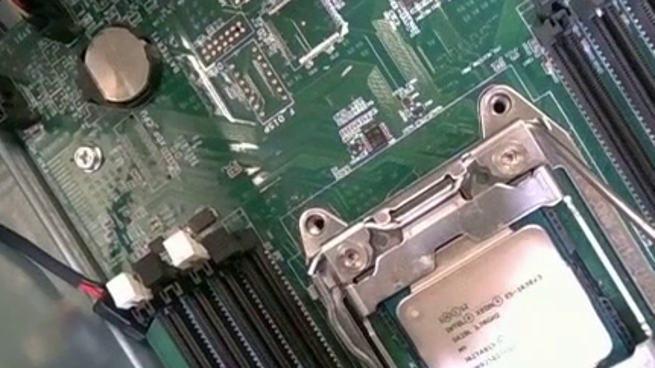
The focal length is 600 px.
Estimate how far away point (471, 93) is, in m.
0.150
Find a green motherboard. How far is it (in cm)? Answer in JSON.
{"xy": [193, 126], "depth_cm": 16.5}
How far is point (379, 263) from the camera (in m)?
0.153
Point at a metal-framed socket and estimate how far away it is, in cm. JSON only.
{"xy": [502, 166], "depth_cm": 14.4}
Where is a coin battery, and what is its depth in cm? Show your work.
Pixel: (117, 63)
Edge pixels: (101, 31), (140, 94)
Span in the image = √((140 - 101)² + (94 - 31)²) = 74 px
Actual span ≈ 2.0 cm
Distance from the camera = focal length × actual span / span in the image = 600 × 2.0 / 74 = 16.2 cm
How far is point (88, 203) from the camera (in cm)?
17.5
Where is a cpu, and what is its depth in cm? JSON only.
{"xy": [512, 326], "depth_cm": 14.8}
